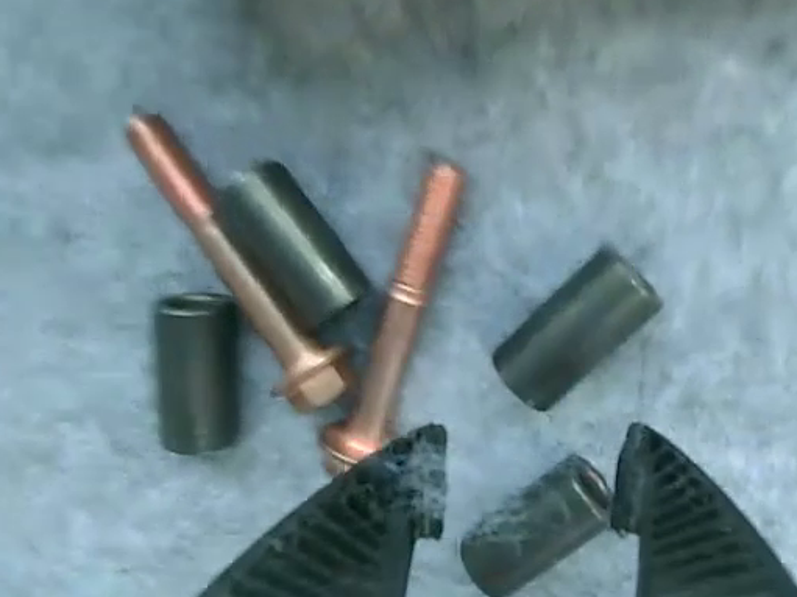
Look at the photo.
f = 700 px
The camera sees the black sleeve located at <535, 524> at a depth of 15.3 cm.
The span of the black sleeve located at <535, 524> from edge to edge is 1.7 cm.
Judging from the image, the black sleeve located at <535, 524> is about 3.7 cm long.
